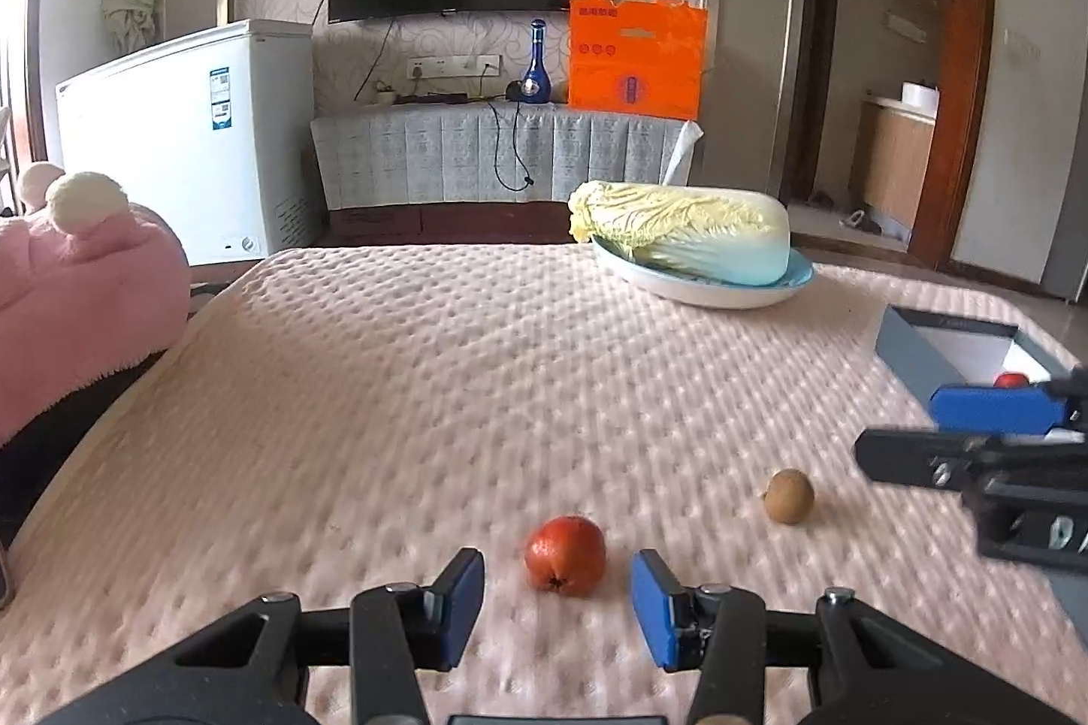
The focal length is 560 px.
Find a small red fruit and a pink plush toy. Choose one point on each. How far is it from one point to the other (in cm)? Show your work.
Small red fruit: at (566, 551), depth ≈ 20.1 cm
Pink plush toy: at (99, 321), depth ≈ 25.5 cm
Gap across the image ≈ 30.9 cm
Depth gap = 25.5 - 20.1 = 5.4 cm
Total distance = √(gap across the image² + depth gap²) = √(30.9² + 5.4²) = 31.4 cm
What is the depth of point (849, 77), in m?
2.680
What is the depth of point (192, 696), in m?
0.057
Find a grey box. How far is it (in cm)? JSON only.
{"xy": [929, 351], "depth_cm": 32.7}
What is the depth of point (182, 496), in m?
0.238
